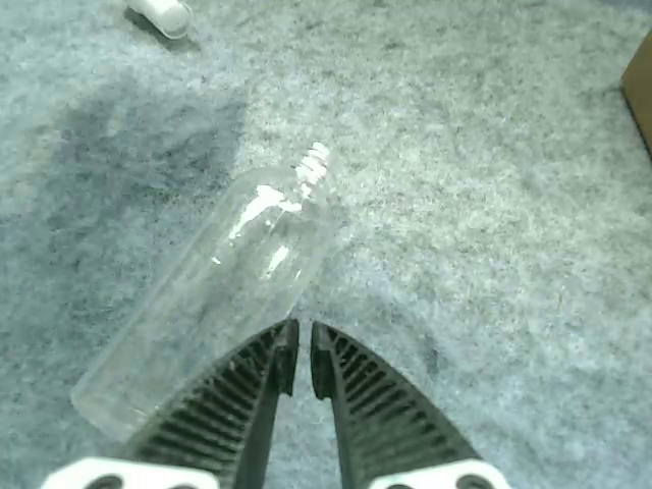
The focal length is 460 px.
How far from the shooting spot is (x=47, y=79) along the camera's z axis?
22.2cm

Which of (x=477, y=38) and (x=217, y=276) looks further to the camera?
(x=477, y=38)

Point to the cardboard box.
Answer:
(644, 97)

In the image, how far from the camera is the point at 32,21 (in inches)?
9.41

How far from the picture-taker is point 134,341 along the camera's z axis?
170mm

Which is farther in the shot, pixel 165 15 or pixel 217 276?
pixel 165 15

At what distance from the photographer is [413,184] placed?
0.614 feet

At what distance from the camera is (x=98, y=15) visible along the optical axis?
0.24 meters

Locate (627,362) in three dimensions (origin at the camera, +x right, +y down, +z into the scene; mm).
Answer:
(98, 40, 156)

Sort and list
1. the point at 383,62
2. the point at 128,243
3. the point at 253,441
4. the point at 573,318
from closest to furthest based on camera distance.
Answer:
1. the point at 253,441
2. the point at 573,318
3. the point at 128,243
4. the point at 383,62

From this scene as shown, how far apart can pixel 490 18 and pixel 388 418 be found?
0.20m

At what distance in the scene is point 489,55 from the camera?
20.9 cm

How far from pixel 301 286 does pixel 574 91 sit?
0.472 feet

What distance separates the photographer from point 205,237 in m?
0.18

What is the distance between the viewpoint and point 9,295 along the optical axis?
0.596 feet

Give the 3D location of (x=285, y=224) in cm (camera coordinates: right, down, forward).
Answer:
(-2.1, -0.8, 18.0)

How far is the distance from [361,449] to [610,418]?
0.364 feet

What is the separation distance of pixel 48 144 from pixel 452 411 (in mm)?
204
